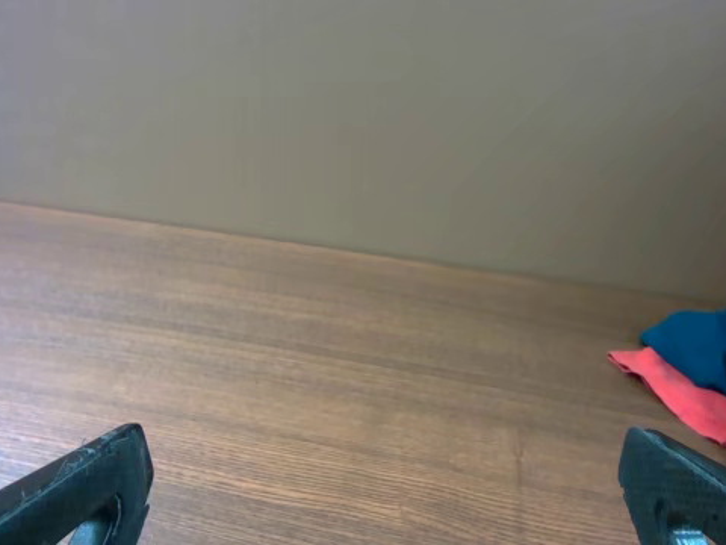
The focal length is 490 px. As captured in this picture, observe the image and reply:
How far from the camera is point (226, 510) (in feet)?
0.96

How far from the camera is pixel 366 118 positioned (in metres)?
0.56

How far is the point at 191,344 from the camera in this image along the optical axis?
437 mm

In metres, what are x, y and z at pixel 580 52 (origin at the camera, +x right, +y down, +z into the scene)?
(0.222, -0.225, 0.483)

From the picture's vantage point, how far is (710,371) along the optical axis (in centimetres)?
41.4

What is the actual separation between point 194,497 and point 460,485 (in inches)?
6.55

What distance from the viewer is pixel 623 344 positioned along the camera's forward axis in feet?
1.59

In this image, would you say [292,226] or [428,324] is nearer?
[428,324]

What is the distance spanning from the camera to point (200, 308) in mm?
491

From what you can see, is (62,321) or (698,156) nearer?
(62,321)

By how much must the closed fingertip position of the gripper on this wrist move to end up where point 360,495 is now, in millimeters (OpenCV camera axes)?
(-7, 105, 212)

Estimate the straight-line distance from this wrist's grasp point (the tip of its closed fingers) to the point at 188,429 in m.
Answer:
0.29

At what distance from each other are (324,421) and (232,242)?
0.34 metres

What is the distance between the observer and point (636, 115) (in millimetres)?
500

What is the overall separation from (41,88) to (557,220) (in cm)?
63.7

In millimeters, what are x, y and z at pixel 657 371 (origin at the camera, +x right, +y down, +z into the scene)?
(275, 92, 438)

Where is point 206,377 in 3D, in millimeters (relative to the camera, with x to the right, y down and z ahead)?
(-124, 84, 399)

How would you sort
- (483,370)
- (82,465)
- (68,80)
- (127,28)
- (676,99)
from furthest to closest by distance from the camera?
(68,80) → (127,28) → (676,99) → (483,370) → (82,465)

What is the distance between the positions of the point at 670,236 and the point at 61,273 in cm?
68.1

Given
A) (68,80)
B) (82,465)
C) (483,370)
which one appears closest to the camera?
(82,465)

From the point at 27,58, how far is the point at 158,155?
17.6cm

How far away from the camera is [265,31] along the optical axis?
0.53m

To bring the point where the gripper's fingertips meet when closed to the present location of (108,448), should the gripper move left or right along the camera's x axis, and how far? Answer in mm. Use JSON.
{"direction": "left", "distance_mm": 48}

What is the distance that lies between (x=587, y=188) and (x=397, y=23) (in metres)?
0.28

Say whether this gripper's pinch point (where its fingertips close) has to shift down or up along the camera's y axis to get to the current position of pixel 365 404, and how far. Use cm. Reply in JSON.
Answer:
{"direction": "down", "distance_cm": 6.8}

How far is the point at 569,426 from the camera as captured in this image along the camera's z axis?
37.4cm

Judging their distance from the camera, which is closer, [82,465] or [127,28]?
[82,465]
